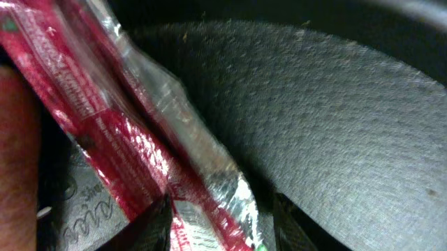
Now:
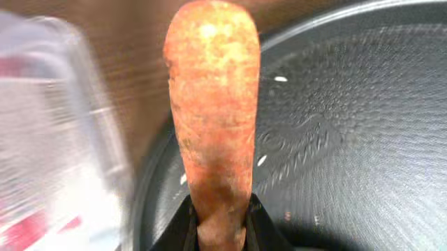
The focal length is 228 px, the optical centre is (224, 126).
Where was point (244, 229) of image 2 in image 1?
moved
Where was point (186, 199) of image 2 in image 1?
on the gripper
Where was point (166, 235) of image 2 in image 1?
on the gripper
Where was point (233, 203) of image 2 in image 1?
moved
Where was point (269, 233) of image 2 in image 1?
on the gripper
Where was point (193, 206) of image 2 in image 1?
on the gripper
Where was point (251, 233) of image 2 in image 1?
on the gripper
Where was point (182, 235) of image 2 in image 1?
on the gripper
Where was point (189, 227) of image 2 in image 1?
on the gripper
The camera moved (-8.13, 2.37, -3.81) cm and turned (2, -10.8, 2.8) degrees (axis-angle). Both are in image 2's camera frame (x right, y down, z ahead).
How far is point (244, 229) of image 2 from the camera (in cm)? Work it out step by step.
Same point in image 1: it moved, so can't triangulate
Estimated depth ≈ 8.5 cm
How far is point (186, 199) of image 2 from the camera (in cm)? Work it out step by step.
Same point in image 1: it moves with the camera, so can't triangulate
Estimated depth ≈ 8.6 cm
